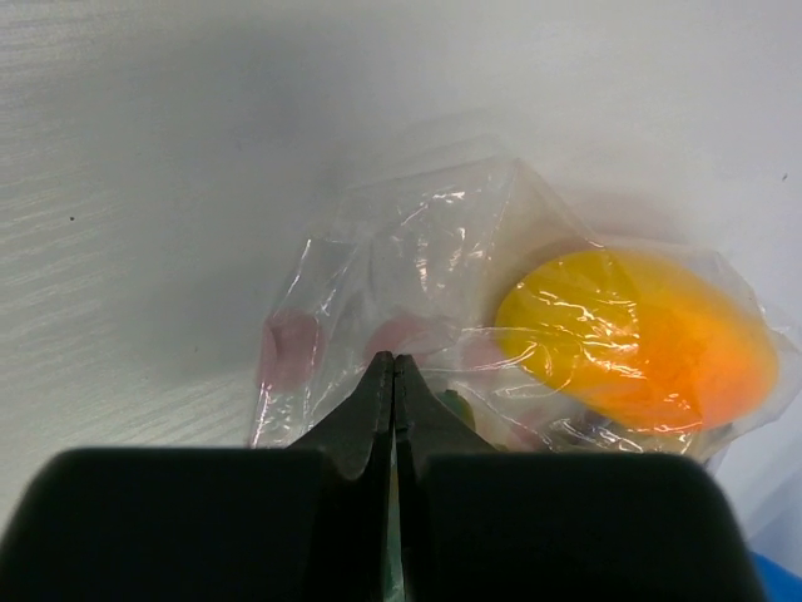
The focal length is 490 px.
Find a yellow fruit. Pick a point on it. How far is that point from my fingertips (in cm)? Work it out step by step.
Where the fingertips would meet: pixel (396, 369), depth ≈ 14.9 cm
Yellow fruit: pixel (619, 329), depth ≈ 17.0 cm
Forward = object depth - fingertip depth = 17.0 - 14.9 = 2.1 cm
Right of the fingertips ≈ 7.7 cm
Down from the fingertips ≈ -1.1 cm
Distance = sqrt(forward^2 + right^2 + down^2) = sqrt(2.1^2 + 7.7^2 + (-1.1)^2) = 8.1 cm
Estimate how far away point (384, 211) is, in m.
0.143
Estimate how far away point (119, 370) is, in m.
0.123
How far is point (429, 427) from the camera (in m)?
0.090
